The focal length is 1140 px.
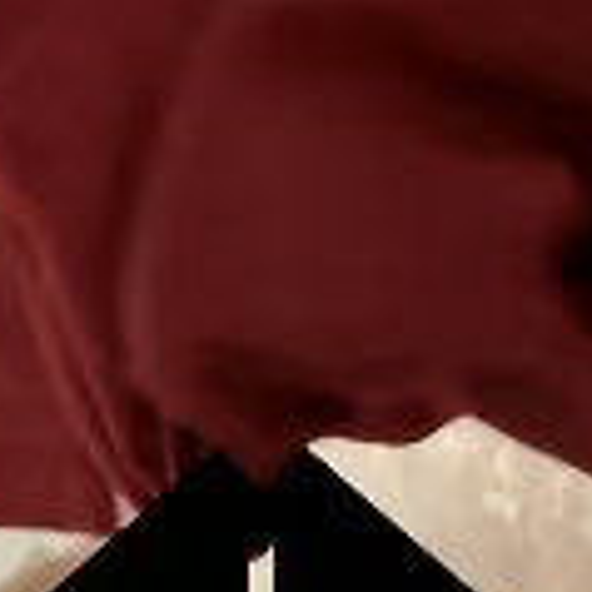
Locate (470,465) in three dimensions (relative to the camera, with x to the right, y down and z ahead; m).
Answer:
(0.040, 0.039, 0.261)

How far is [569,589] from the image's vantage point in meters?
0.251

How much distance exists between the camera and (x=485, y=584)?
26.6 centimetres

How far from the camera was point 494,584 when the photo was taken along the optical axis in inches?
10.40

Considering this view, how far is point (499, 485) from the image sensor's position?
0.257 m

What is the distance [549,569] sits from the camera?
0.253 meters

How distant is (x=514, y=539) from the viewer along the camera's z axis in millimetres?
258

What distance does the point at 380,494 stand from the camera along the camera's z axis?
28.2cm

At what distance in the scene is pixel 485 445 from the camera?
0.257m

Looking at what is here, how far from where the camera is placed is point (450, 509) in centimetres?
26.8
